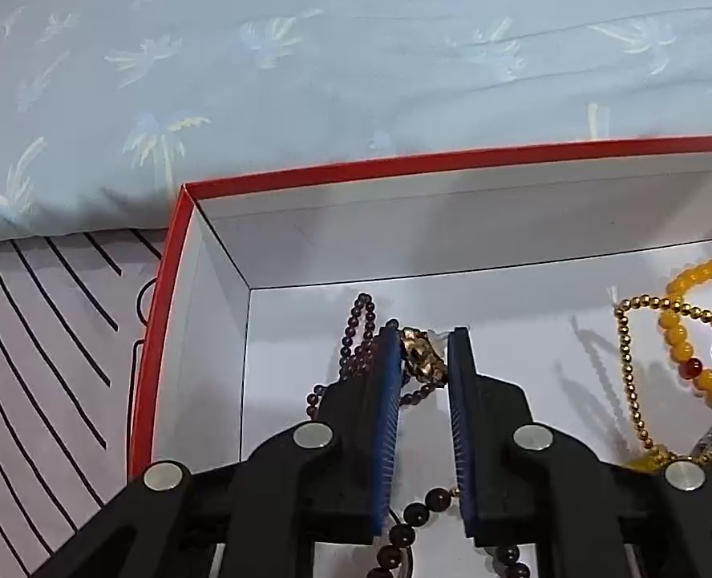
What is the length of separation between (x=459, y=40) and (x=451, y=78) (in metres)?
0.030

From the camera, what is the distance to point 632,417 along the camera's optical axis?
0.492 feet

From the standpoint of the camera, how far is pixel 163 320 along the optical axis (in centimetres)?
12.8

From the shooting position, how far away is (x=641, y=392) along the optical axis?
0.153 m

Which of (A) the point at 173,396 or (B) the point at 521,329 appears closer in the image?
(A) the point at 173,396

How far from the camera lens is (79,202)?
0.633ft

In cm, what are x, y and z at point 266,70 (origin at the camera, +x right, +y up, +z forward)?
(-4.4, 9.9, 21.0)

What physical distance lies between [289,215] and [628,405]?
0.134 metres

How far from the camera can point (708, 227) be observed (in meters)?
0.165

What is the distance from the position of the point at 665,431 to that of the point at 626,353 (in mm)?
34

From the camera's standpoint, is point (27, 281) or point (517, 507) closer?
point (517, 507)

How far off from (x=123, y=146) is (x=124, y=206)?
0.029m

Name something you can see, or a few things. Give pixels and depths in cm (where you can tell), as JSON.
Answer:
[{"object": "red-rimmed white box", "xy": [198, 206], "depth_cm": 15.0}, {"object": "dark bead necklace", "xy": [362, 334]}, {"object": "yellow bead bracelet", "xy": [703, 326]}]

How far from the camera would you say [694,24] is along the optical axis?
0.197 meters

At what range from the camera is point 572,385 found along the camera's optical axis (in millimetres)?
160

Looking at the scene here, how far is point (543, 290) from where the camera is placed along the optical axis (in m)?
0.178

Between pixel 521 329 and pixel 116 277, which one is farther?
pixel 116 277

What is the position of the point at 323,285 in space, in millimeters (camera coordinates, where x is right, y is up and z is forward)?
(-13, 1, 193)
